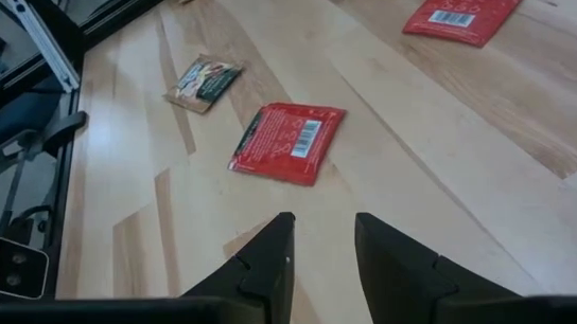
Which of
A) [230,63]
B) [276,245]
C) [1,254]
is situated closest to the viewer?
[276,245]

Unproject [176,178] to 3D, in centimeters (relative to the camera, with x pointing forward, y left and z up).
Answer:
(28.1, 9.1, -1.3)

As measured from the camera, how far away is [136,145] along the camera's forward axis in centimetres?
33.4

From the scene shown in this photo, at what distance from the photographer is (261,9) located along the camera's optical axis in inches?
15.50

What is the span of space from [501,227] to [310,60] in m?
0.200

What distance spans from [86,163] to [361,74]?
28.5 centimetres

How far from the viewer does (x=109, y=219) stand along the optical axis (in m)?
0.285

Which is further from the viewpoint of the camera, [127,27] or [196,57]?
[127,27]

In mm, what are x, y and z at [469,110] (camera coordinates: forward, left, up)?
(207, -109, 31)

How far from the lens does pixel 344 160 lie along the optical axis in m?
0.223

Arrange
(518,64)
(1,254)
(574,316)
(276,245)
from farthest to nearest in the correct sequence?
(1,254) > (518,64) > (276,245) > (574,316)

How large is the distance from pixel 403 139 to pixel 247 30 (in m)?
0.239

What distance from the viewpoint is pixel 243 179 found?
250 mm

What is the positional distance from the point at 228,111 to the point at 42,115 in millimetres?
1429

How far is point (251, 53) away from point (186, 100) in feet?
0.263

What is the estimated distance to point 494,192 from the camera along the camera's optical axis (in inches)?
6.81

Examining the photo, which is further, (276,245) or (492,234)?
(492,234)

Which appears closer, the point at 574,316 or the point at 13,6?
the point at 574,316

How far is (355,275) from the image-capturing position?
0.177 m

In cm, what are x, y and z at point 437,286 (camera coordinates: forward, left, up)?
(6.1, -2.7, -2.2)

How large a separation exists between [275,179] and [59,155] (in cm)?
28.9

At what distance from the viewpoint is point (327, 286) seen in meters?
0.180

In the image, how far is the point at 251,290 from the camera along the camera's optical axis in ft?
0.198
